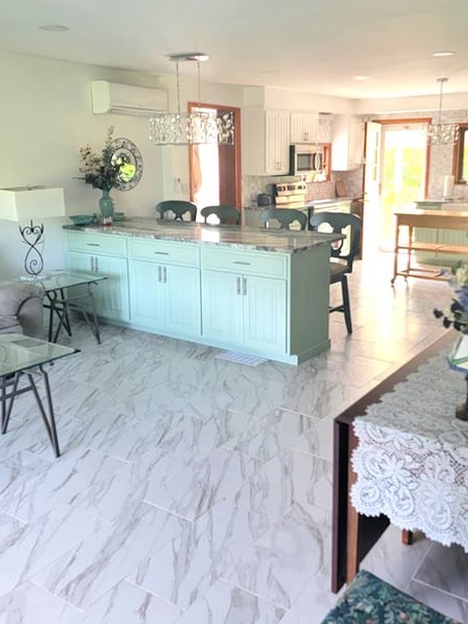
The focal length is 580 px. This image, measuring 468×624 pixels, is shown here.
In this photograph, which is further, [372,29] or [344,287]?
[344,287]

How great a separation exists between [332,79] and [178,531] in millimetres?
5659

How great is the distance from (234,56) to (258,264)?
2.06 meters

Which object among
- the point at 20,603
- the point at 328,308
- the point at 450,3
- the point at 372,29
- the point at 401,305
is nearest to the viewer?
the point at 20,603

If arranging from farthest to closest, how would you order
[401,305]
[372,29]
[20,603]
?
[401,305] > [372,29] > [20,603]

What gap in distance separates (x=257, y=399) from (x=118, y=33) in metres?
2.75

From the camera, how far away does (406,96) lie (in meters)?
8.82

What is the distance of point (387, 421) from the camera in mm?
1729

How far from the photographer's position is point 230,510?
2.59 meters

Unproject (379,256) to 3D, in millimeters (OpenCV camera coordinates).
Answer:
(2352, -908, 9185)

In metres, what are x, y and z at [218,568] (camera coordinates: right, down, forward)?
(-0.05, 0.96, 2.23)

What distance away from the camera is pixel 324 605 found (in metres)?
2.03

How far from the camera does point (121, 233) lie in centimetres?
509

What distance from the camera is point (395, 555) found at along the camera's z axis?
7.44 feet

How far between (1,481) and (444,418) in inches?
84.4

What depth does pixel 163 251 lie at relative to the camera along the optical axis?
15.9ft

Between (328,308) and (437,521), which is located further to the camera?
(328,308)

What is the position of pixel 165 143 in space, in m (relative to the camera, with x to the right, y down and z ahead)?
(-0.66, -1.62, 5.47)

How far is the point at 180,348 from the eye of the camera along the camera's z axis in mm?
4782

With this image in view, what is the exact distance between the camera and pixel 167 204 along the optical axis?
248 inches

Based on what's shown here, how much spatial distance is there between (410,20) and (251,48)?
1.44 meters

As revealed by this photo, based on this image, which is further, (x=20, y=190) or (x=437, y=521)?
(x=20, y=190)

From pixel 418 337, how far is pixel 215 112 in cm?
380
